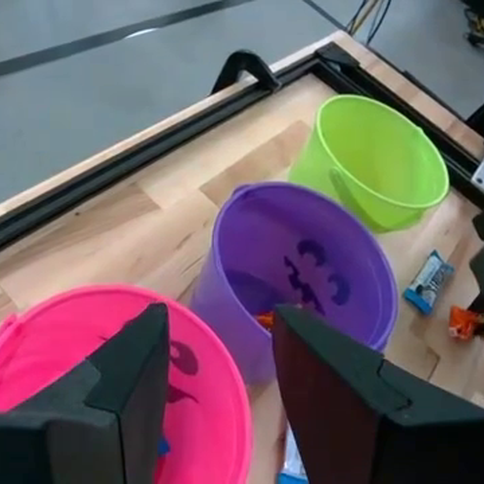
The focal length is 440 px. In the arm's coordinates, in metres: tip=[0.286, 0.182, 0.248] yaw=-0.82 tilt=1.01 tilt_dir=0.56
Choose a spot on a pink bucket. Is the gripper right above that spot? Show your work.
Pink bucket: at (57, 350)
Spot straight below the gripper: (96, 476)
Offset right in the image: about -0.041 m
Offset up in the image: about 0.063 m
Image right, in the arm's axes = (cos(yaw), sin(yaw)) = (cos(-0.82), sin(-0.82)) = (0.682, -0.731)
Image up, in the arm's axes = (-sin(yaw), cos(yaw)) = (0.731, 0.682)
Move = offset right * image right + offset up * image up = -0.041 * (0.682, -0.731) + 0.063 * (0.731, 0.682) = (0.018, 0.073) m
Target = tip + move = (0.286, 0.182) + (0.018, 0.073) = (0.304, 0.255) m
Length of the move = sqrt(0.018^2 + 0.073^2) = 0.075 m
Lined up (within 0.02 m)? 0.075 >= 0.02, so no
